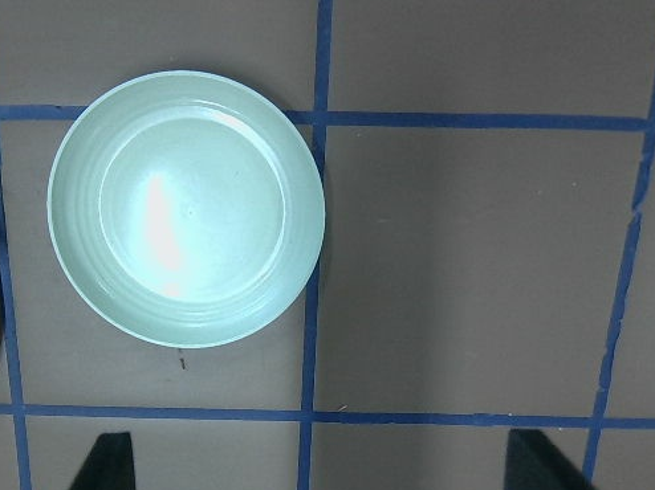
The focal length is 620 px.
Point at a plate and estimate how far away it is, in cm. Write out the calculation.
Pixel: (186, 207)
Edges: (48, 209), (324, 209)
Span in the image = 324 − 48 = 276 px
Actual span ≈ 19.8 cm
Distance = focal length × actual span / span in the image = 620 × 19.8 / 276 = 44.5 cm
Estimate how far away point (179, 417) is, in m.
0.52
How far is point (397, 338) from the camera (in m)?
0.49
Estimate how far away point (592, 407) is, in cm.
51.0
